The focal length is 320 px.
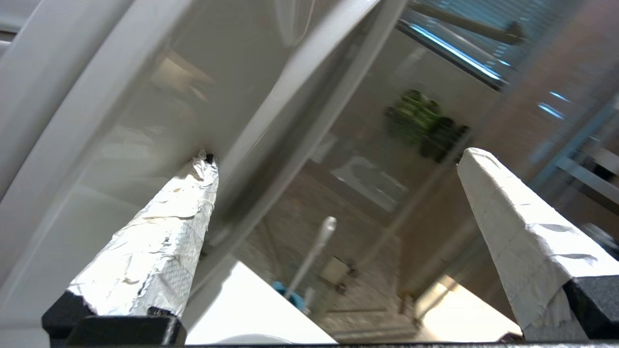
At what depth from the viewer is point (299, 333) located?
1.581 ft

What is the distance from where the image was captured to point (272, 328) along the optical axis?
0.461 meters

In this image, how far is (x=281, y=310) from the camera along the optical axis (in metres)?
0.500
